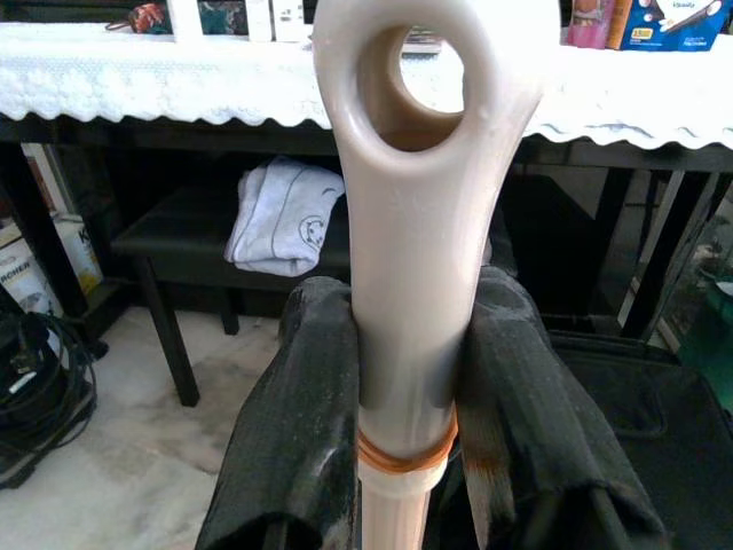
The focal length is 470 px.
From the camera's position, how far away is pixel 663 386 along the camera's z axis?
0.83 meters

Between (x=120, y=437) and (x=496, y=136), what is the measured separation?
1134 millimetres

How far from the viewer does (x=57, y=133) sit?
0.78 m

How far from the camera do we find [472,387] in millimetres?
78

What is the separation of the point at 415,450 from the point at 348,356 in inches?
1.48

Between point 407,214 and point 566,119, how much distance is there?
67.4 centimetres

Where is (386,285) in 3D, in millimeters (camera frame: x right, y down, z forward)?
(2, 2, 73)

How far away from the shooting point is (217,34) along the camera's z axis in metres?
0.81

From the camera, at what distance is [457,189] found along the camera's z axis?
0.206 feet

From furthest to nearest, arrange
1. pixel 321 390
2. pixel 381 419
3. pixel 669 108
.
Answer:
pixel 669 108 > pixel 381 419 > pixel 321 390

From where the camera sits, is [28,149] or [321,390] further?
[28,149]

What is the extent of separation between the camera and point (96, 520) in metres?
0.84

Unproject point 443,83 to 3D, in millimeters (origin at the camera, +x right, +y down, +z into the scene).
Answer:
(100, -263, 652)

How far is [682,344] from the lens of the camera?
3.662 ft

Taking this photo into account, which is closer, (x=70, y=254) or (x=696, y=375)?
(x=696, y=375)

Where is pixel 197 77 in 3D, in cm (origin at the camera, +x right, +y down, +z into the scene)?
(-25.8, -28.9, 69.3)

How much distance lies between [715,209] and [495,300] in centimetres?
91.3

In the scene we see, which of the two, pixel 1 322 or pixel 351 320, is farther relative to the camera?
pixel 1 322

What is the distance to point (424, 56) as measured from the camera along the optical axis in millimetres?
646

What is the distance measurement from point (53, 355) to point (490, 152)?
3.473 ft

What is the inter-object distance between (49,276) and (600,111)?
3.842 feet

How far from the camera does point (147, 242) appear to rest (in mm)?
807

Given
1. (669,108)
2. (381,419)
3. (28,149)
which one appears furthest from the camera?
(28,149)
